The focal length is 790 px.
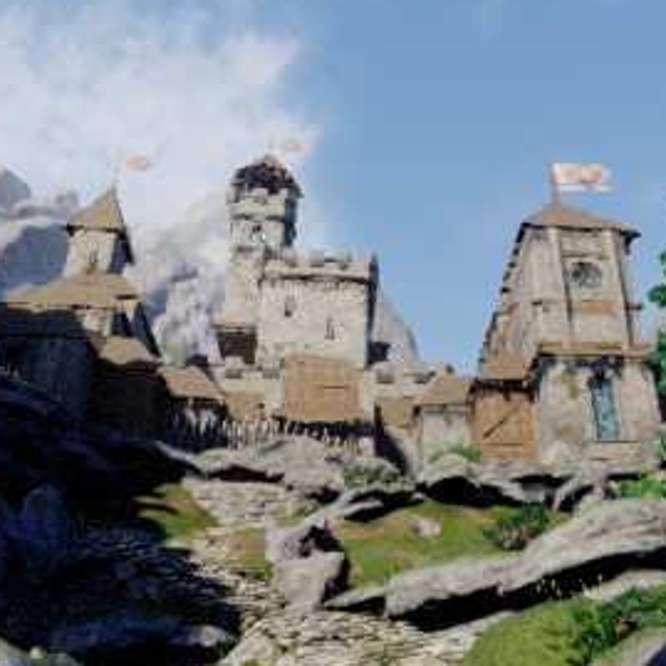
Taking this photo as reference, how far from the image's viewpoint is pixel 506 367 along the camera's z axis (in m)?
45.2

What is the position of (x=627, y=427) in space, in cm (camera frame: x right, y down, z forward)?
(1548, 500, 3932)

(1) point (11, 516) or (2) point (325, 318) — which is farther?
(2) point (325, 318)

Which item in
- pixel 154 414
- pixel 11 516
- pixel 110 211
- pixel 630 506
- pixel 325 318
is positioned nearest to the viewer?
pixel 630 506

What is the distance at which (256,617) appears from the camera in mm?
17383

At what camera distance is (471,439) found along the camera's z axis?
45488 millimetres

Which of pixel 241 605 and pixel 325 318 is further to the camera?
pixel 325 318

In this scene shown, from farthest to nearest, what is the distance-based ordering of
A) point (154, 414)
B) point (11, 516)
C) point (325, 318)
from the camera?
point (325, 318) > point (154, 414) > point (11, 516)

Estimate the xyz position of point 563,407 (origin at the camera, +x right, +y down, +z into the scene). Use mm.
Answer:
(12121, 3976, 39746)

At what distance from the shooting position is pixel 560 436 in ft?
128

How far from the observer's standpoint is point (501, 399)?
43619mm

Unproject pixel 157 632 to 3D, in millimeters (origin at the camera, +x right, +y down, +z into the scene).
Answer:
(-3632, 6474, 17244)

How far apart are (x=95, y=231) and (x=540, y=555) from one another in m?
51.5

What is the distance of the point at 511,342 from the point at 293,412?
14513 mm

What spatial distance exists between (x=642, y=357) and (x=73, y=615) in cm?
3156

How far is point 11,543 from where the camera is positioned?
23179mm

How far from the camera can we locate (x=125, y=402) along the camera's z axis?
43.4 m

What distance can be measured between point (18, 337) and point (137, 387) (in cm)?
611

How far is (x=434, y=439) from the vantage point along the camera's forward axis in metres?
45.6

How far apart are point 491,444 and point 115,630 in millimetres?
27639

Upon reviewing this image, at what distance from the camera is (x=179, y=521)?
32690 millimetres

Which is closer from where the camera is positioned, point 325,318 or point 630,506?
point 630,506

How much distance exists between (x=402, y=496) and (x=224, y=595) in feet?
32.2
